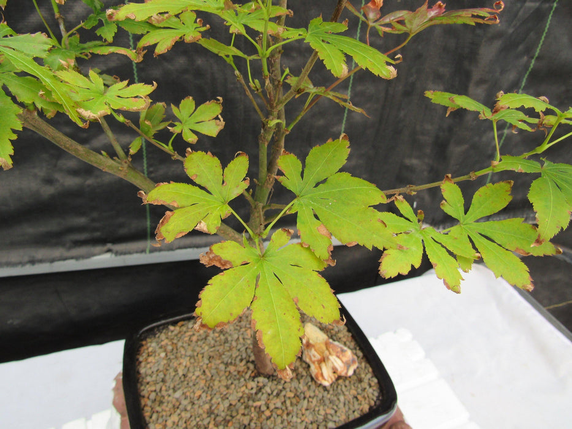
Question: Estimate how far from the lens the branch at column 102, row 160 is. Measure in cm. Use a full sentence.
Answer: The branch at column 102, row 160 lies at roughly 35 centimeters from the camera.

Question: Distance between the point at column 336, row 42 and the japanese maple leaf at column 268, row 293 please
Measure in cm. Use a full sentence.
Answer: The distance from the point at column 336, row 42 to the japanese maple leaf at column 268, row 293 is 16 centimeters.

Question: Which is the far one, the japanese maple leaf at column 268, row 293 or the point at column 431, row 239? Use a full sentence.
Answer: Of the japanese maple leaf at column 268, row 293 and the point at column 431, row 239, the camera is farther from the point at column 431, row 239.

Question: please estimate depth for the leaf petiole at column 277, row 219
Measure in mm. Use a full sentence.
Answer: The leaf petiole at column 277, row 219 has a depth from the camera of 345 millimeters.

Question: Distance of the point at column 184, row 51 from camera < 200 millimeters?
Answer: No

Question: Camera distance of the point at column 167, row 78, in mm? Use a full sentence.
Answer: The point at column 167, row 78 sits 518 millimeters from the camera.

